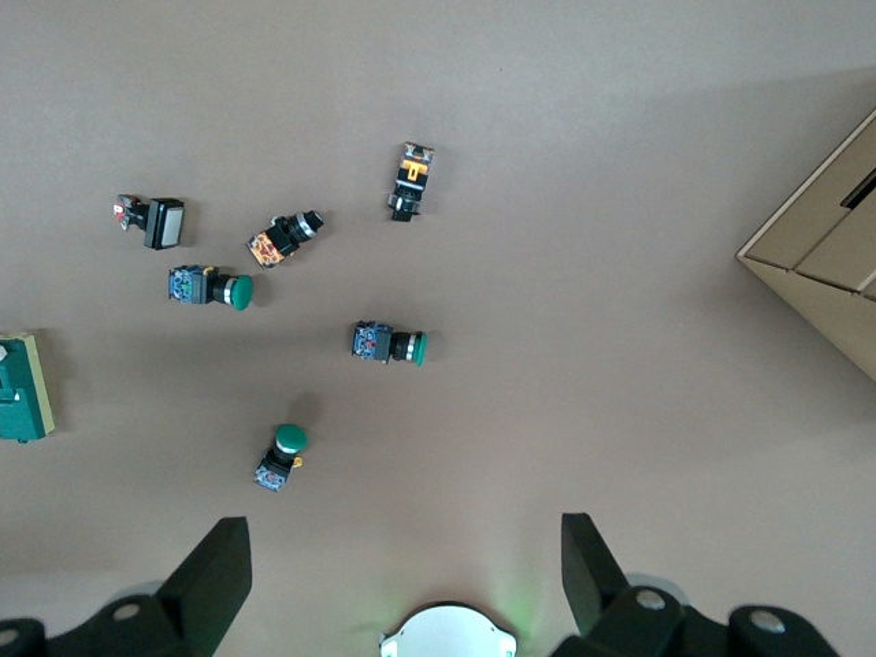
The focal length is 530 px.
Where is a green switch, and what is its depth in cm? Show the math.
Position in the image: (23, 392)
Opposite edges: (27, 334), (27, 442)
Size in pixels = 442 − 334 = 108 px
Physical size ≈ 12.6 cm
Depth = focal length × physical size ÷ size in pixels = 530 × 12.6 ÷ 108 = 61.8 cm
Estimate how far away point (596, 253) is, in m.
0.57
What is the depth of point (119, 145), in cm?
52.8
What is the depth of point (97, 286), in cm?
57.5
